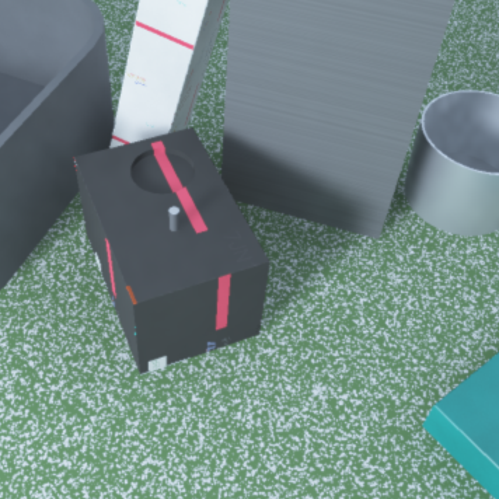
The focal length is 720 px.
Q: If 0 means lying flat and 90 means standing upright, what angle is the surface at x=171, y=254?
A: 0°
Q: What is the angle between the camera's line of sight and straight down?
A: 39°
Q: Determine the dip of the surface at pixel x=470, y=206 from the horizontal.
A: 87°
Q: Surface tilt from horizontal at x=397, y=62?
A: 90°
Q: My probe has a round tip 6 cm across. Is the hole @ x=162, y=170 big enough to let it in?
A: nope
